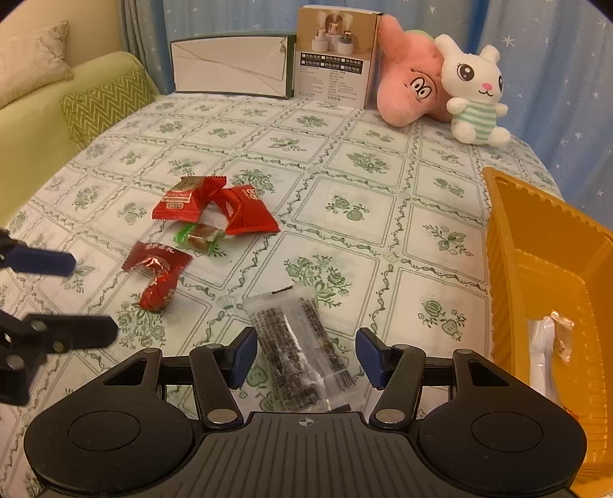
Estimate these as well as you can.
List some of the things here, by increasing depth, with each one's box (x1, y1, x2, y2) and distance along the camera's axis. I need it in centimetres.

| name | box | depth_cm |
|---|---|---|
| clear plastic snack packet | [243, 285, 356, 412] | 14.4 |
| white plastic packet | [527, 316, 560, 405] | 15.0 |
| red candy wrapper | [122, 241, 192, 311] | 19.9 |
| green wrapped candy | [174, 223, 226, 256] | 21.4 |
| red candy wrapper | [152, 176, 226, 222] | 22.3 |
| red candy wrapper | [212, 184, 280, 235] | 22.7 |
| white bunny plush toy | [435, 34, 511, 146] | 30.8 |
| pink starfish plush toy | [377, 15, 451, 127] | 36.8 |
| brown cardboard box | [294, 5, 382, 109] | 38.7 |
| white box | [170, 31, 295, 98] | 40.8 |
| green patterned cushion | [61, 69, 154, 151] | 76.8 |

